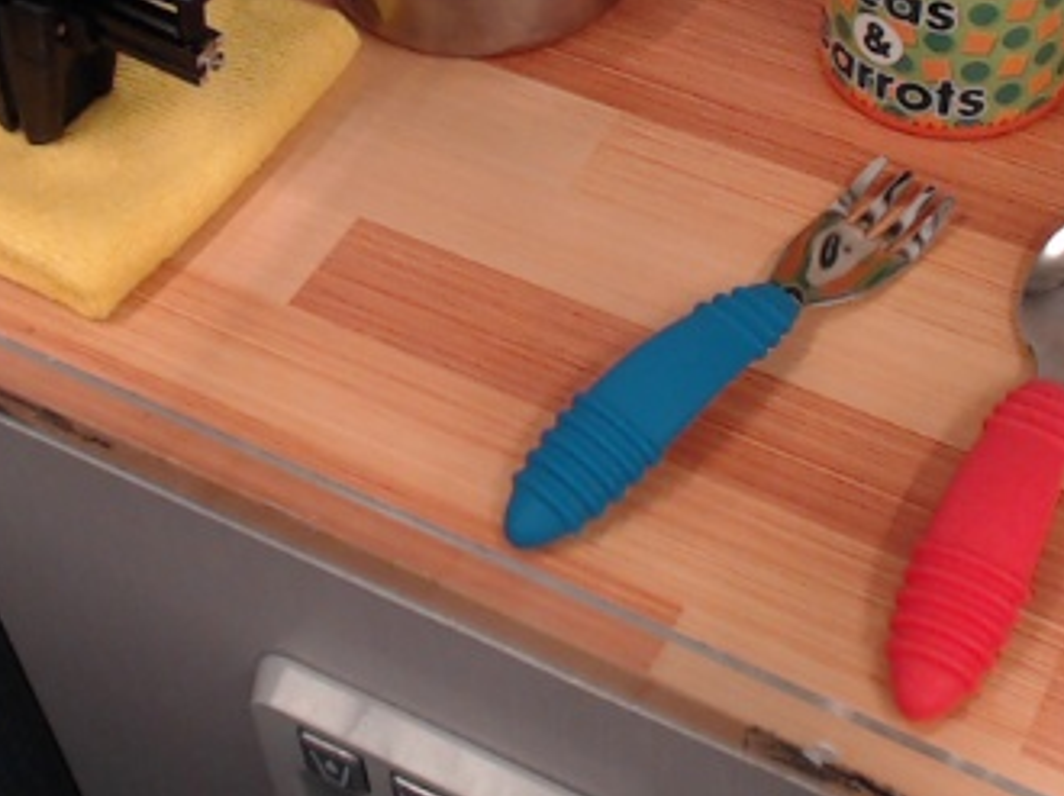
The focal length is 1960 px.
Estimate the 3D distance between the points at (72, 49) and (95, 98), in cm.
3.7
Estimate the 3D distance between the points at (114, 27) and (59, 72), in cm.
1.9
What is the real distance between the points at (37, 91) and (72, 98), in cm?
0.9
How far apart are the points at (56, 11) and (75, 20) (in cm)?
0.7
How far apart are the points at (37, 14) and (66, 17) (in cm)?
0.7
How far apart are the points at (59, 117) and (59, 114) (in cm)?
0.1
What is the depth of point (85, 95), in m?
0.492
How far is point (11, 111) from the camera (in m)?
0.494
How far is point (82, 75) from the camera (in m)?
0.487
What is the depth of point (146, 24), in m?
0.456
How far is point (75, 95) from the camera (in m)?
0.488
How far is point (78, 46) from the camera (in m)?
0.464
